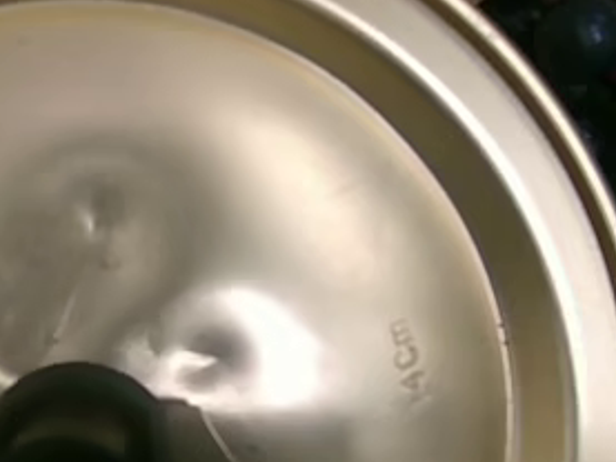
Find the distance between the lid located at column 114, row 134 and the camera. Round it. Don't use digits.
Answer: Six inches.
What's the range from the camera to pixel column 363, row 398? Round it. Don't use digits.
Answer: Six inches.
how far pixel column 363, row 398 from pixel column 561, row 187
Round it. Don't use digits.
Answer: Two inches.
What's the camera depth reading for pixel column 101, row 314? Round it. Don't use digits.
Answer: Six inches.
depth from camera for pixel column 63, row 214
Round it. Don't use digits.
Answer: Six inches.
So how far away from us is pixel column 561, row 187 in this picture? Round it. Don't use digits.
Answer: Six inches.
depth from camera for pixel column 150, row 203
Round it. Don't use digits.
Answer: Six inches.
